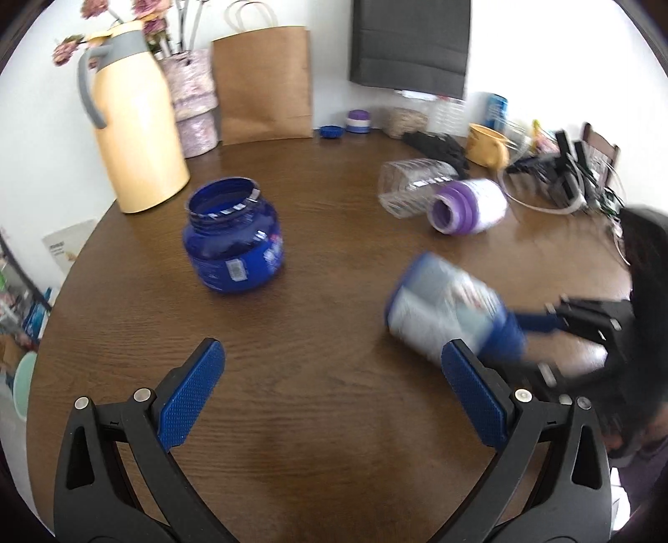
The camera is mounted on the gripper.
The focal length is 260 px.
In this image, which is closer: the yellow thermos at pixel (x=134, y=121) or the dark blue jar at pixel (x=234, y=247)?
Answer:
dark blue jar
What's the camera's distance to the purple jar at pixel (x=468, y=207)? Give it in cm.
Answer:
24.5
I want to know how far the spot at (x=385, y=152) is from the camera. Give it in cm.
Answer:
46.2
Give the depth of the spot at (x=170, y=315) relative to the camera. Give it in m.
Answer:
0.202
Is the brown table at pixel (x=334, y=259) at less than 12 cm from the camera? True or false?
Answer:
False
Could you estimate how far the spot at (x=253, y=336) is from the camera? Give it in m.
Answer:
0.196
